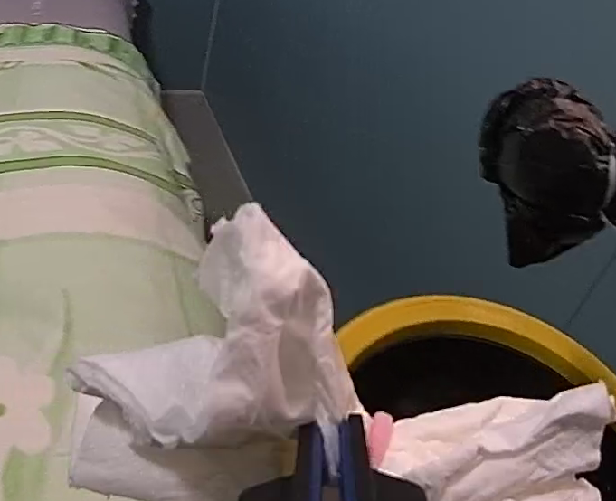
Looking at the point at (x=611, y=106) and the point at (x=551, y=338), the one further back is the point at (x=611, y=106).
Of the point at (x=330, y=240) and the point at (x=50, y=301), the lower depth value goes to the point at (x=50, y=301).
From the point at (x=330, y=240) to the point at (x=50, y=301) it is 0.71 m.
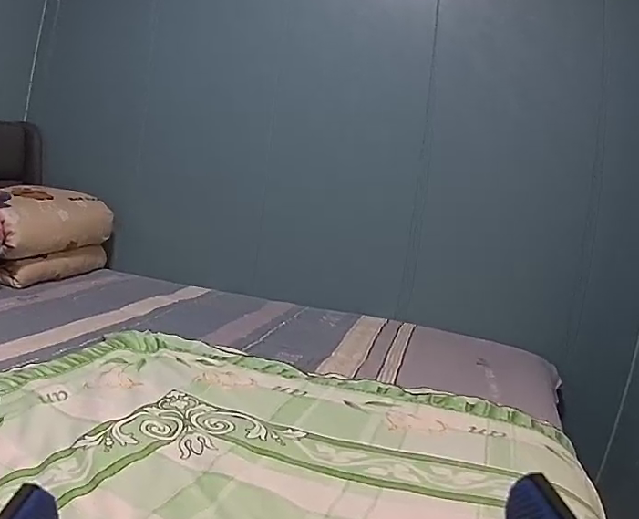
Looking at the point at (x=59, y=182) and the point at (x=59, y=237), the one further back is the point at (x=59, y=182).
Of the point at (x=364, y=500) and the point at (x=233, y=332), the lower depth value goes to the point at (x=364, y=500).
From the point at (x=59, y=237) to the point at (x=364, y=500) it is 1.64 m.
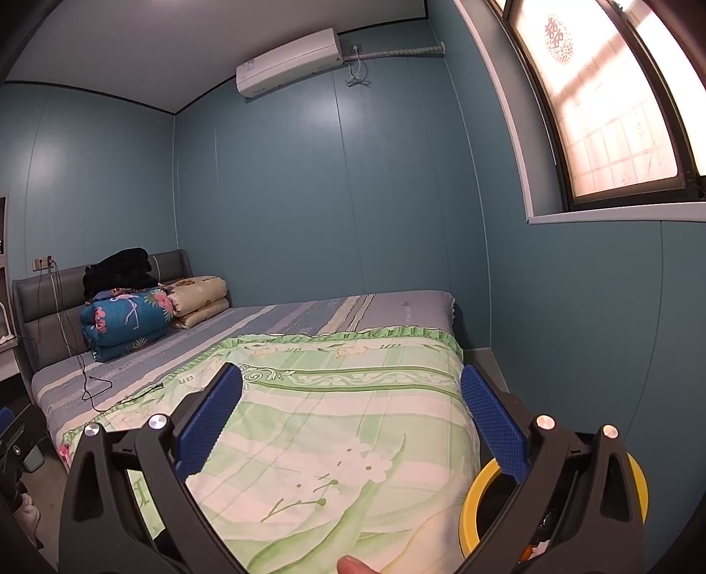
Looking at the point at (x=536, y=330) and the point at (x=301, y=295), the one further back is the point at (x=301, y=295).
Of the point at (x=226, y=453) and the point at (x=501, y=291), the lower depth value goes to the point at (x=226, y=453).
From the point at (x=301, y=295) to the point at (x=501, y=291) it is 1.41 m.
